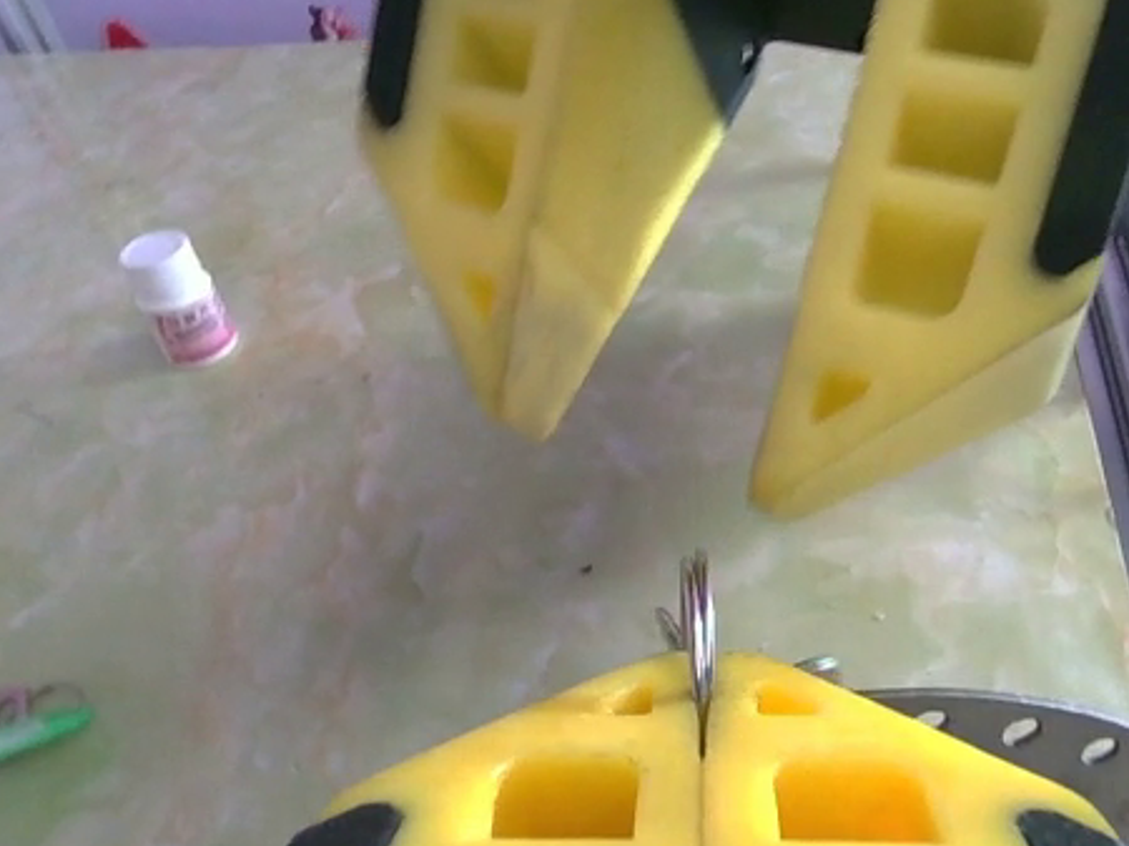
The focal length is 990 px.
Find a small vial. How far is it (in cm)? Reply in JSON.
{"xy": [176, 292], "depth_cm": 38.1}
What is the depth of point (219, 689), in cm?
28.2
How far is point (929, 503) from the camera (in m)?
0.312
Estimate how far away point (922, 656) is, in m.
0.270
